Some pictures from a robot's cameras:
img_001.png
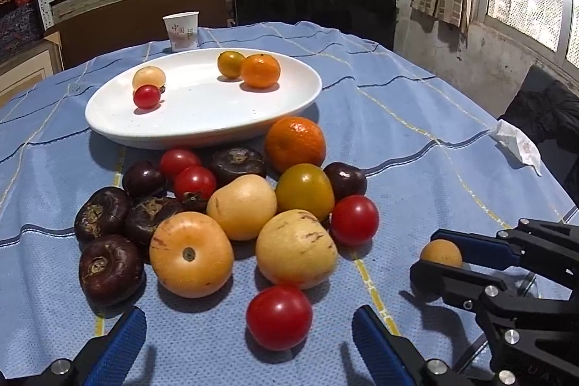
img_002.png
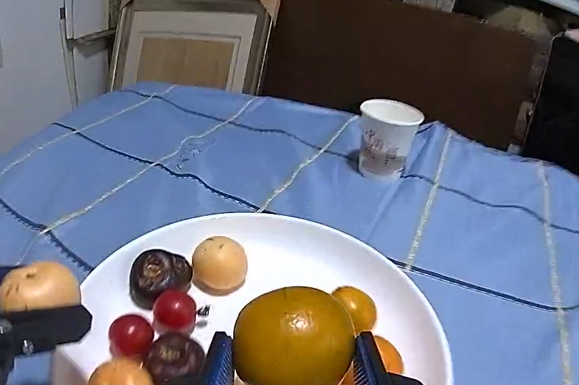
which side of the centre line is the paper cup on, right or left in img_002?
right
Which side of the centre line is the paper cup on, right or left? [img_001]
left
